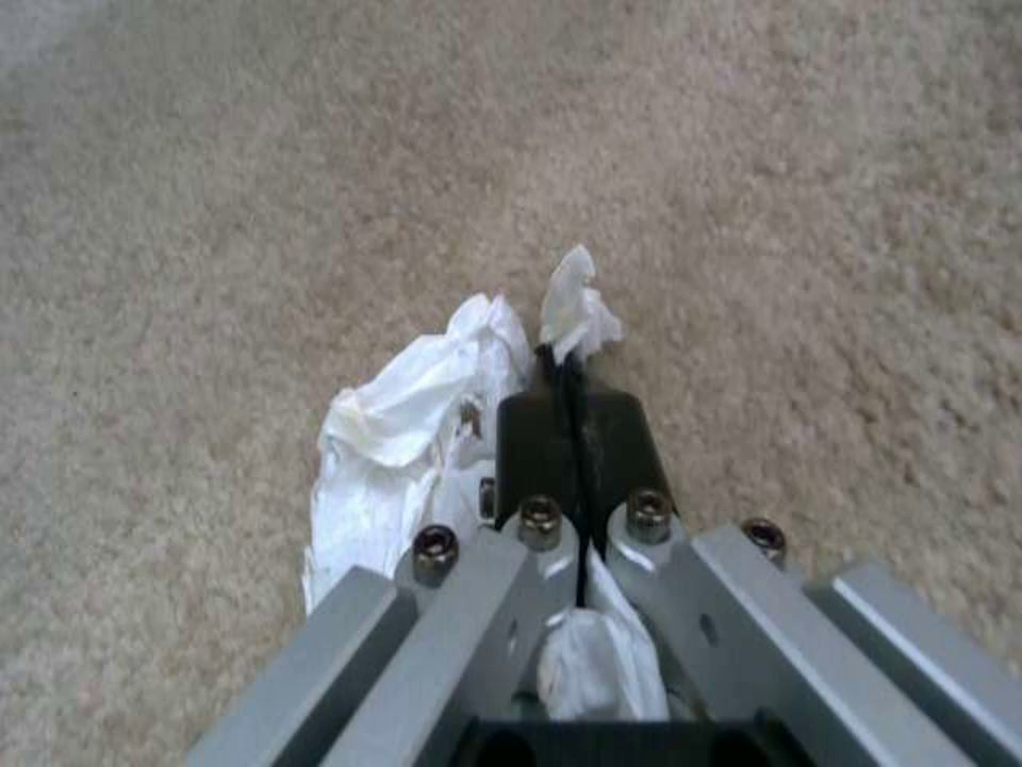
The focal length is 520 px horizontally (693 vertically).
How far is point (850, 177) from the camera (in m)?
0.13
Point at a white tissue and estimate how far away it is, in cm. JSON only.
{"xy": [576, 321], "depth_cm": 12.6}
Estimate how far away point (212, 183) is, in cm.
17.1
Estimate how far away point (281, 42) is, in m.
0.19
